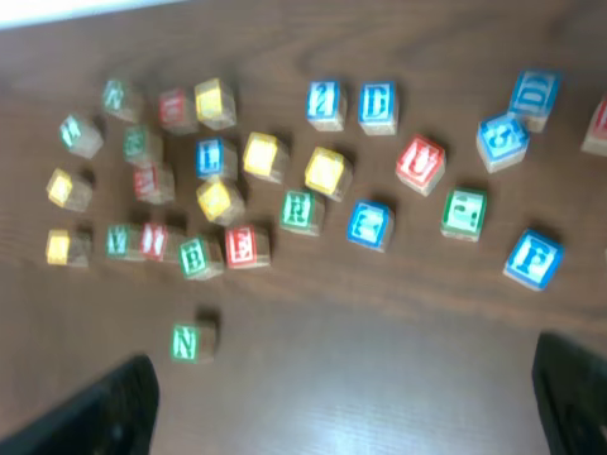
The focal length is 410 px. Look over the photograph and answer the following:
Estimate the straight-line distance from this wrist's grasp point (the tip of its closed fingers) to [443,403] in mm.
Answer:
280

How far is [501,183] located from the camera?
33.7 cm

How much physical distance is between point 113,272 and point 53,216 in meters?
0.130

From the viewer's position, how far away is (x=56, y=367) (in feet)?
1.631

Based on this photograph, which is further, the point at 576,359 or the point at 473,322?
the point at 473,322

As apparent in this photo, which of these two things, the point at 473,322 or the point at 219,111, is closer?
the point at 473,322

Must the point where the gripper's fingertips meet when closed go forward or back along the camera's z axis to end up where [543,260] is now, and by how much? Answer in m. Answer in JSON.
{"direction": "forward", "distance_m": 0.195}

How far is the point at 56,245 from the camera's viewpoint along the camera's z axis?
486mm

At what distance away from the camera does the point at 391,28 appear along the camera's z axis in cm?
40.1

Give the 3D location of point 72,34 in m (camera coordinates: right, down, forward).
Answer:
(-0.320, -0.269, 0.589)

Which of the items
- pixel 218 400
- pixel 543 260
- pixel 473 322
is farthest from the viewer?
pixel 218 400

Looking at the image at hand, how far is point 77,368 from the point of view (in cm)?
48.4

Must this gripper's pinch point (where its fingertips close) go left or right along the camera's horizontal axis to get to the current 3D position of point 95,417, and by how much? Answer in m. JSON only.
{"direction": "left", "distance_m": 0.043}

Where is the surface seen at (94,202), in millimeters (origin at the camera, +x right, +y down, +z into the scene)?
(-254, -30, 517)

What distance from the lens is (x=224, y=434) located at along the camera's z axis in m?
0.400

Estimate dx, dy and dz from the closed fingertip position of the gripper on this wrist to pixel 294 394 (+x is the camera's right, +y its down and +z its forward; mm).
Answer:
(-14, 120, 284)

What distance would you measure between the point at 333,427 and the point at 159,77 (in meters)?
0.439

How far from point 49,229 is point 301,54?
38.4 cm

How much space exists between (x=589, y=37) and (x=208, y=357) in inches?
17.69

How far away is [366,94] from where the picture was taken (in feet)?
1.207

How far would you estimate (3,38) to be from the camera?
25.61 inches

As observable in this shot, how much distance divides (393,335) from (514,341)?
9.6 centimetres

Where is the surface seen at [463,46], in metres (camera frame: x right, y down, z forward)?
(0.149, -0.169, 0.370)

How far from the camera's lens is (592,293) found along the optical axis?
29.9 cm

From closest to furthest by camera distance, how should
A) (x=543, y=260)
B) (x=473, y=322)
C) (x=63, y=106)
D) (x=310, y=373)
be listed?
(x=543, y=260), (x=473, y=322), (x=310, y=373), (x=63, y=106)

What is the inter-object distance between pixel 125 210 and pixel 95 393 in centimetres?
45.5

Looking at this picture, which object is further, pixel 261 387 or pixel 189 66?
pixel 189 66
